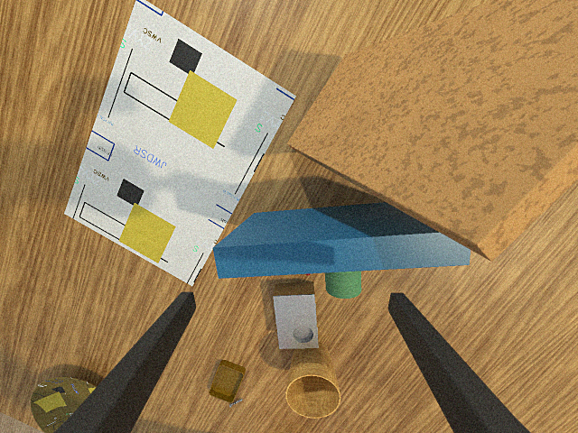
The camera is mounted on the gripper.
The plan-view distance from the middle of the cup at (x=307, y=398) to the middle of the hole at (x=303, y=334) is 6 cm.
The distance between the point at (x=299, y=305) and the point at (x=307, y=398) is 14 cm.
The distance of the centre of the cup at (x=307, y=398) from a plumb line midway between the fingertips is 21 cm.
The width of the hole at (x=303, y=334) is 3 cm.
